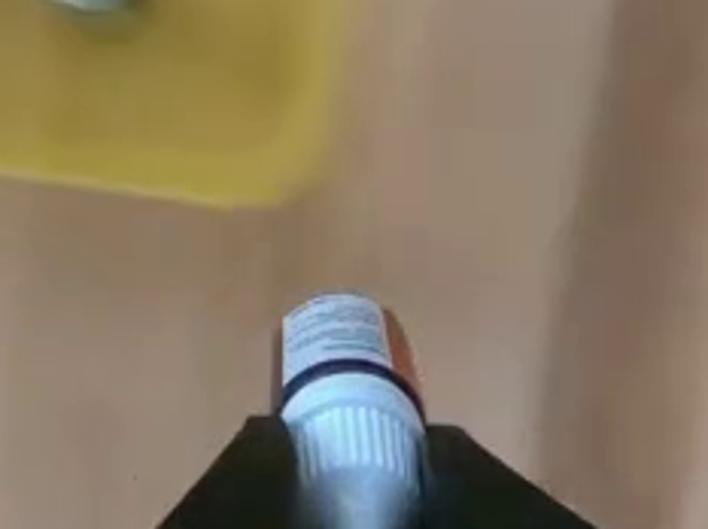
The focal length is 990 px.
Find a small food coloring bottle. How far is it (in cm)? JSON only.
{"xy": [347, 396], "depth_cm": 10.5}
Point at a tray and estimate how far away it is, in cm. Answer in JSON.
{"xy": [132, 41], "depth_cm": 23.9}
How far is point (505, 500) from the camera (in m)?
0.09
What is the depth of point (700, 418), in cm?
25.0
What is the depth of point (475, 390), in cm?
24.9
